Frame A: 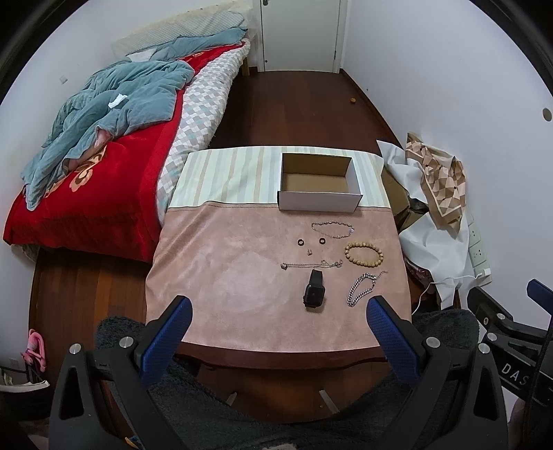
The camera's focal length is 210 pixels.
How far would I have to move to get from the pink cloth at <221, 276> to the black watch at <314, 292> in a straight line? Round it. About 19 centimetres apart.
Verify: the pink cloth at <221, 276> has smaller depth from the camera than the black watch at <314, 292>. no
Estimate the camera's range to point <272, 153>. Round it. Close to 57 centimetres.
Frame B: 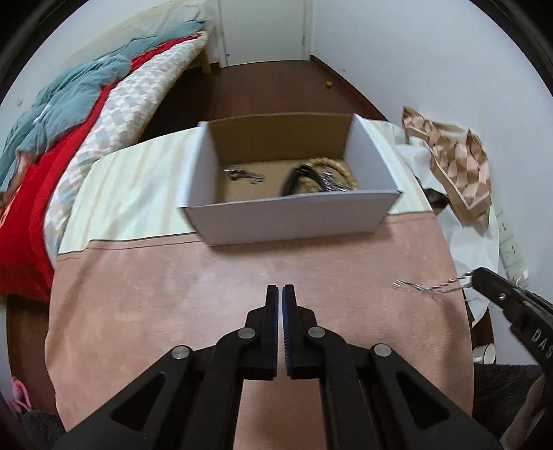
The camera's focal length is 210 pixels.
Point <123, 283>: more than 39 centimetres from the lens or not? no
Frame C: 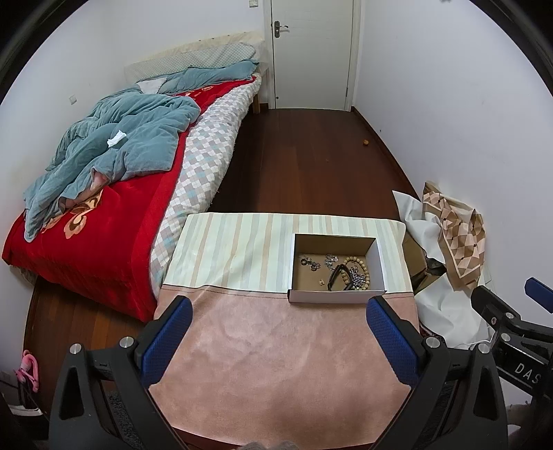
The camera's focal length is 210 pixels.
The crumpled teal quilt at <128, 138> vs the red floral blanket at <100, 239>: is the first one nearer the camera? no
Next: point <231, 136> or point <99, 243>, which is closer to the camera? Point <99, 243> is nearer.
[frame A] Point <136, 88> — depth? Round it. About 66 centimetres.
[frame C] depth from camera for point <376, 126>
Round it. I'd estimate 157 centimetres.
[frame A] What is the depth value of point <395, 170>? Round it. 86 centimetres, roughly.
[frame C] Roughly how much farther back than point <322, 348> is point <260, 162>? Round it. 108 centimetres more distance.
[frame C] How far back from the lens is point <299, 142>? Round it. Roughly 159 centimetres from the viewpoint.
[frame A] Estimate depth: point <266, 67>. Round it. It's roughly 185 centimetres from the lens.
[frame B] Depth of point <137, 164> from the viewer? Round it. Close to 28 centimetres.
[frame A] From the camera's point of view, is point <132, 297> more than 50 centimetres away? yes
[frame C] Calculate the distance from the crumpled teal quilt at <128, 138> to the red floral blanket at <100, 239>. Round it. About 44 centimetres.
